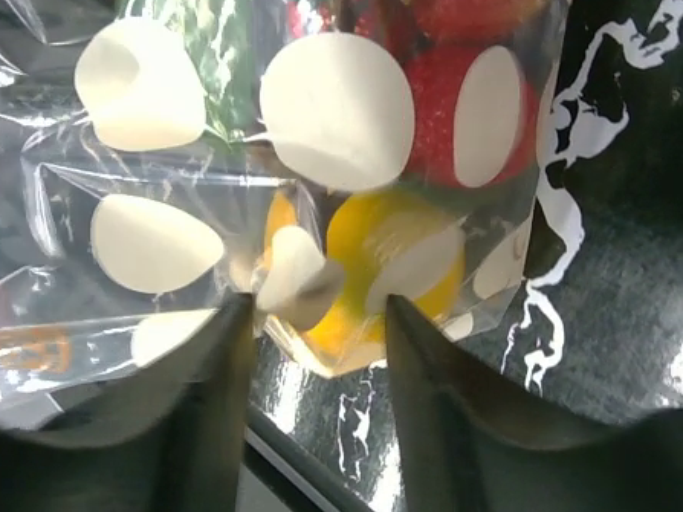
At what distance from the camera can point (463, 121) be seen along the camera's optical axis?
0.136 meters

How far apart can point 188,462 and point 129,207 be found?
0.243 feet

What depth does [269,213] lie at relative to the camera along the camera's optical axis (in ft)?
0.432

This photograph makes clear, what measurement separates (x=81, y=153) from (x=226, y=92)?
1.55 inches

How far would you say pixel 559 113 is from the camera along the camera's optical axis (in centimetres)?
19.0

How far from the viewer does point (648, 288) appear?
0.613 feet

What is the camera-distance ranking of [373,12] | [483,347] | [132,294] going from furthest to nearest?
1. [483,347]
2. [132,294]
3. [373,12]

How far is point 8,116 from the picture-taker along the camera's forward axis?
133mm

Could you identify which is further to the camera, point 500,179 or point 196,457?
point 500,179

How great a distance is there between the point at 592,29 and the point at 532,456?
0.167 metres

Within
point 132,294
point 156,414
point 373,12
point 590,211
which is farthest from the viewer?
point 590,211

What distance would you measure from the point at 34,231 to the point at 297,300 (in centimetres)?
6.6

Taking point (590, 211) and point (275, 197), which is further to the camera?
point (590, 211)

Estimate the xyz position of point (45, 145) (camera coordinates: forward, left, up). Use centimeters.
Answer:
(13.5, 6.8, 2.5)

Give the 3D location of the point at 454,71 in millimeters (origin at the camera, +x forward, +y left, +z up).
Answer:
(130, -25, 41)

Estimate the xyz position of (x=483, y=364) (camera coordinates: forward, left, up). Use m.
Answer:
(0.098, -0.023, -0.017)

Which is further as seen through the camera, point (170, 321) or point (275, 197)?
point (170, 321)

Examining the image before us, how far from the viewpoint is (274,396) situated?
0.322 m

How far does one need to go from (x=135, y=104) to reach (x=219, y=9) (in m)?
0.030

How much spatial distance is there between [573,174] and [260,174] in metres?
0.112

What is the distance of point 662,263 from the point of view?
18.3 centimetres

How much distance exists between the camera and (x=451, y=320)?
0.170m

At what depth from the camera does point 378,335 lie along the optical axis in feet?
0.509
